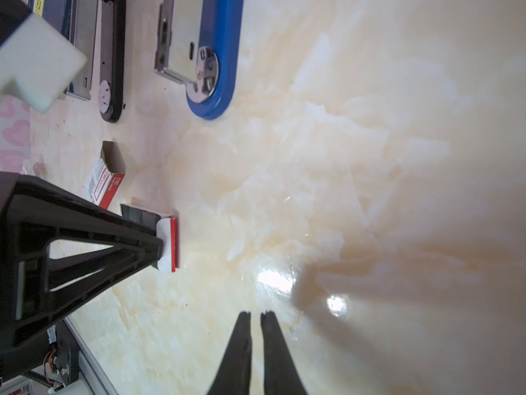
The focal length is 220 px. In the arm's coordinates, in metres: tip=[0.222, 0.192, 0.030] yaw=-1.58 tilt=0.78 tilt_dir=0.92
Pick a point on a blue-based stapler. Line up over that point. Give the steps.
Blue-based stapler: pixel (198, 25)
Spot straight below the gripper: (280, 302)
Error right in the picture ≈ -0.036 m
Error up in the picture ≈ 0.134 m
Picture right, in the arm's axes = (cos(yaw), sin(yaw)) = (cos(-1.58), sin(-1.58)) = (-0.009, -1.000)
Picture up, in the arm's axes = (-sin(yaw), cos(yaw)) = (1.000, -0.009)
Move = error right × picture right + error up × picture up = -0.036 × (-0.009, -1.000) + 0.134 × (1.000, -0.009) = (0.134, 0.035) m
Target = tip + move = (0.222, 0.192) + (0.134, 0.035) = (0.356, 0.227) m
Length of the move = √(0.134² + 0.035²) = 0.138 m
Already lined up (within 0.02 m)? 0.138 ≥ 0.02, so no
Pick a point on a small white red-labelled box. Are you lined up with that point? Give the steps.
Small white red-labelled box: pixel (106, 174)
Spot straight below the gripper: (280, 302)
Error right in the picture ≈ -0.184 m
Error up in the picture ≈ 0.068 m
Picture right, in the arm's axes = (cos(yaw), sin(yaw)) = (cos(-1.58), sin(-1.58)) = (-0.009, -1.000)
Picture up, in the arm's axes = (-sin(yaw), cos(yaw)) = (1.000, -0.009)
Move = error right × picture right + error up × picture up = -0.184 × (-0.009, -1.000) + 0.068 × (1.000, -0.009) = (0.070, 0.183) m
Target = tip + move = (0.222, 0.192) + (0.070, 0.183) = (0.292, 0.375) m
Length of the move = √(0.070² + 0.183²) = 0.196 m
Lined up (within 0.02 m)? 0.196 ≥ 0.02, so no
